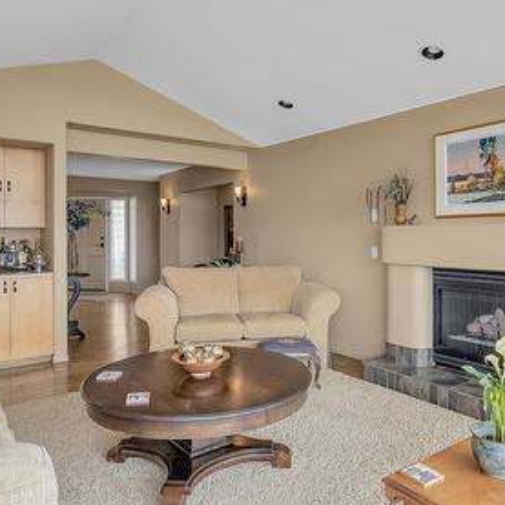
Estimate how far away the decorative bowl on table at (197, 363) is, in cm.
256.4
